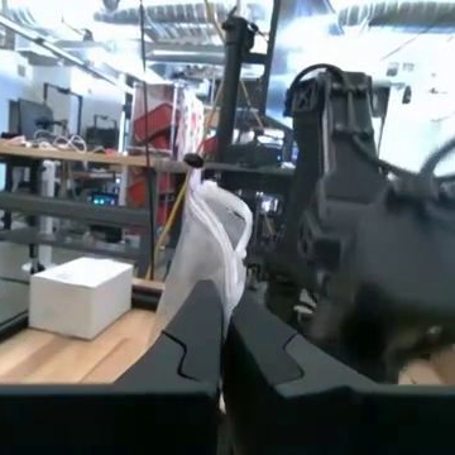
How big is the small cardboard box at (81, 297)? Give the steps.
Actual span ≈ 16.6 cm
Opposite edges: (29, 293), (129, 302)
Apparent span = √((129 − 29)² + (302 − 293)²) = 100 px
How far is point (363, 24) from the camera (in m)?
4.450
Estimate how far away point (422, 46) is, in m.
4.517
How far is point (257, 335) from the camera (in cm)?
7.4
